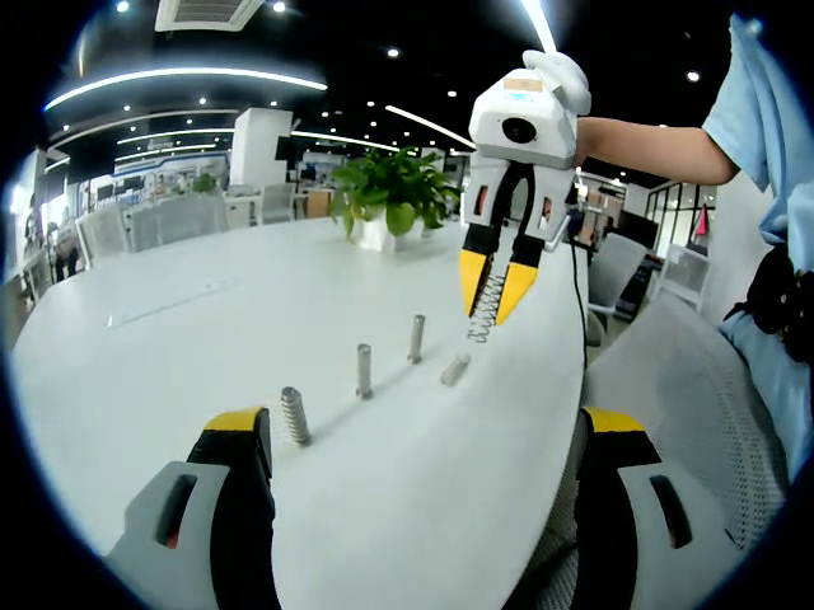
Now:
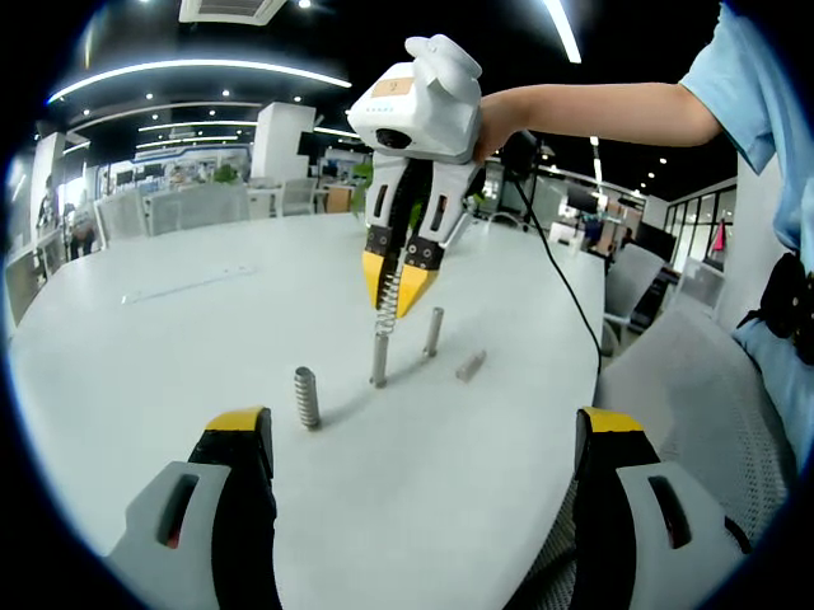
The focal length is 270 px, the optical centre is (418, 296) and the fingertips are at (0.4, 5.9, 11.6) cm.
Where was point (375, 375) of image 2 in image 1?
[361, 386]
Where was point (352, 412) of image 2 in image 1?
[340, 425]
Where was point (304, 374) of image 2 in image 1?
[290, 394]
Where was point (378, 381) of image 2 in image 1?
[364, 393]
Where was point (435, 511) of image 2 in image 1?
[429, 516]
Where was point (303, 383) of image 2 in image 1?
[290, 402]
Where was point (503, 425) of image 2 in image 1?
[491, 428]
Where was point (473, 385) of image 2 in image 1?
[459, 389]
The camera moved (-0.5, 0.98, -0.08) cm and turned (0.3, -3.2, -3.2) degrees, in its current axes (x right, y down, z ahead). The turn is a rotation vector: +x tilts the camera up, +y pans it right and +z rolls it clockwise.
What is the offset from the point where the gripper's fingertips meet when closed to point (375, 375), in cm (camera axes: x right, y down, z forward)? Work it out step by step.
Same point in image 1: (361, 386)
Lens distortion: too large to triangulate
Depth: about 24.1 cm
Right of the camera: about -4.0 cm
Down from the camera: about 7.4 cm
Offset = (right, down, depth) - fingertips = (-4.0, 7.4, 24.1) - (0.4, 5.9, 11.6) = (-4.4, 1.5, 12.5) cm
Between the fingers? no
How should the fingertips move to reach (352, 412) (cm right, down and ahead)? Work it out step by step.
Same point in image 1: (340, 425)
Lens distortion: too large to triangulate
Depth: about 21.1 cm
Right of the camera: about -5.6 cm
Down from the camera: about 10.0 cm
Offset = (right, down, depth) - fingertips = (-5.6, 10.0, 21.1) - (0.4, 5.9, 11.6) = (-6.0, 4.1, 9.5) cm
Between the fingers? no
